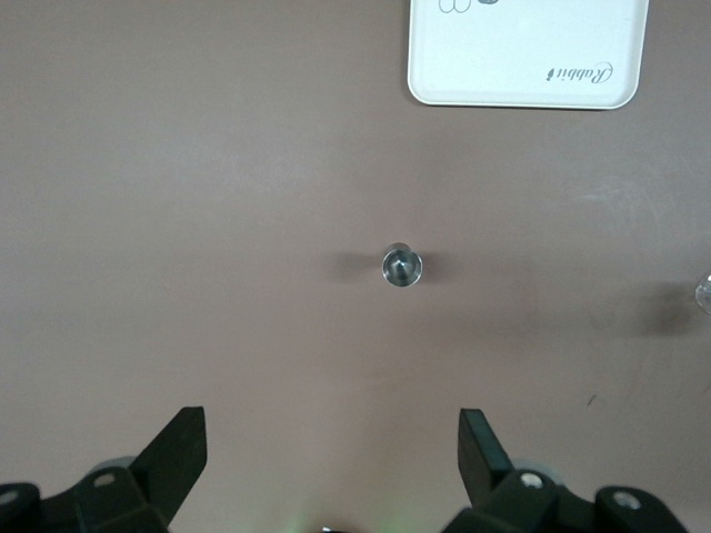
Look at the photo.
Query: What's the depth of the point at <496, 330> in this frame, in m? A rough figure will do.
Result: about 0.64 meters
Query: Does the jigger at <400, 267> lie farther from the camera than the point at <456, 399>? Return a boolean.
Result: false
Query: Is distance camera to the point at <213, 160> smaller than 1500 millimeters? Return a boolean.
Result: true
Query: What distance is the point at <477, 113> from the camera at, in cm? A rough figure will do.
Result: about 60 centimeters
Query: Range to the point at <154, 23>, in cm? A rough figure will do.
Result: about 59 centimeters
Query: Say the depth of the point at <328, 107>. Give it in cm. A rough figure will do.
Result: about 60 centimeters
